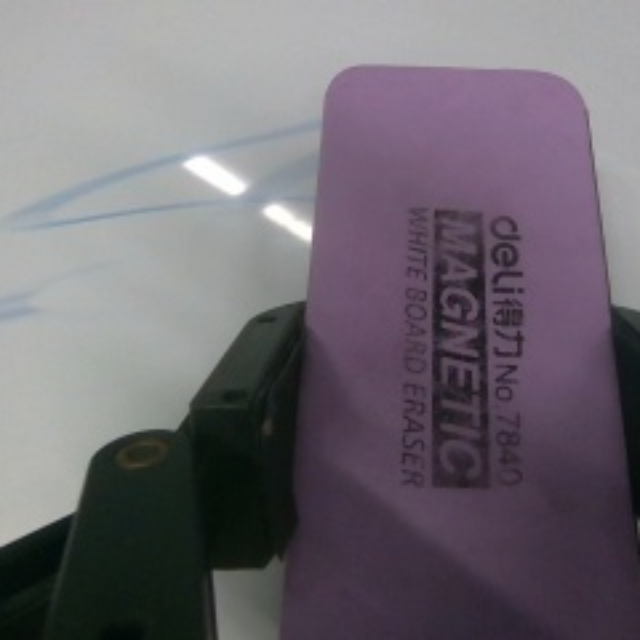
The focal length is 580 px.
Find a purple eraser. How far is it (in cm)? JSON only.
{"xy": [465, 540], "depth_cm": 7.4}
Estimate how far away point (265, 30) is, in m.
0.150
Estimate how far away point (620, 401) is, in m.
0.080
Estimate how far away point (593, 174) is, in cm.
9.2
